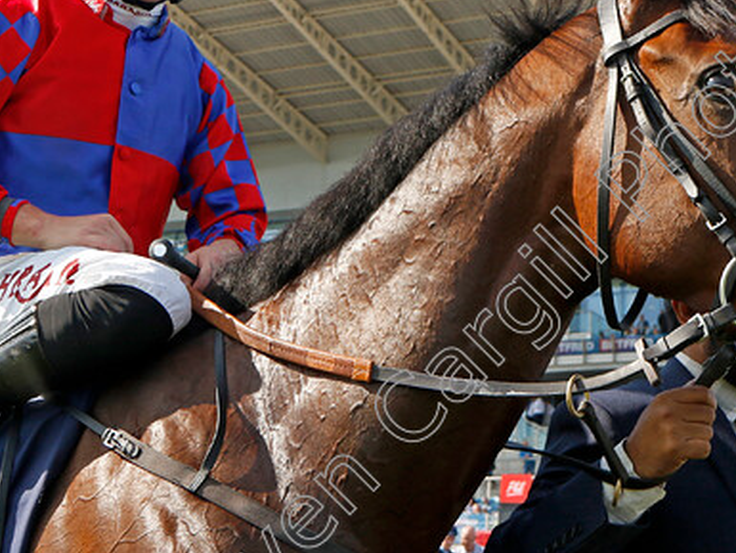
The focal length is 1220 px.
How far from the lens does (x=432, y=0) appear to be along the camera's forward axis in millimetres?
23265

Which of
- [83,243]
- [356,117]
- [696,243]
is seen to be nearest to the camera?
[696,243]

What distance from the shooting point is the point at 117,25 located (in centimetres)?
227

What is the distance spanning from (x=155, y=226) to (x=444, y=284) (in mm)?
811

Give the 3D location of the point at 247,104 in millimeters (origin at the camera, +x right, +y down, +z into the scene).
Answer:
(-2742, -3930, 27716)

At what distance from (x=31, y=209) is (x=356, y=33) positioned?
75.8 feet

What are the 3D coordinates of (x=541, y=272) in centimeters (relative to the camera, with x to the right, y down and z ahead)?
(25, -1, 175)

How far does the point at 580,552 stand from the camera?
1991 mm

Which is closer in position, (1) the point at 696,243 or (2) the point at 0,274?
(1) the point at 696,243

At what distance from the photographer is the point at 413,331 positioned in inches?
68.7

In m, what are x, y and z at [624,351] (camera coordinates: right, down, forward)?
(4.86, 1.41, 23.06)

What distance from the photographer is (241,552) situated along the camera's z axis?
5.42 feet

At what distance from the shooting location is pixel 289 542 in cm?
166

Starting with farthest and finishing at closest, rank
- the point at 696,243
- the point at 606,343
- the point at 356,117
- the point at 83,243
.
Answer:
the point at 356,117, the point at 606,343, the point at 83,243, the point at 696,243

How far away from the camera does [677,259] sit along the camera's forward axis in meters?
1.67

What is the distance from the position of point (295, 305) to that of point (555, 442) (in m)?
0.63

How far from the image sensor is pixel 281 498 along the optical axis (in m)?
1.70

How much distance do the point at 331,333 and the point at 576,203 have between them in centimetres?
41

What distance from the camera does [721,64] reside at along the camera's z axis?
1683 millimetres

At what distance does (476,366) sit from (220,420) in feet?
1.22

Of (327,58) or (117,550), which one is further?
(327,58)

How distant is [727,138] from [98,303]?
0.94m

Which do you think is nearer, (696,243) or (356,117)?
(696,243)
